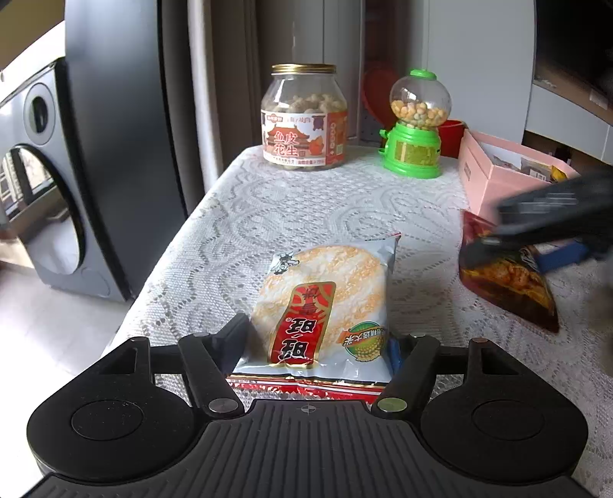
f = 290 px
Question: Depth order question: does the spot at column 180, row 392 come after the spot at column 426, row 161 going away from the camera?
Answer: No

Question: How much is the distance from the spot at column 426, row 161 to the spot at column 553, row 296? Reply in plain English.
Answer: Around 9.4 inches.

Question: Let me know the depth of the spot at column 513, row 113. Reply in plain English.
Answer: Maybe 29.0 inches.

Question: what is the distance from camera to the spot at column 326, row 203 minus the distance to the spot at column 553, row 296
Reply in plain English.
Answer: By about 4.5 inches.

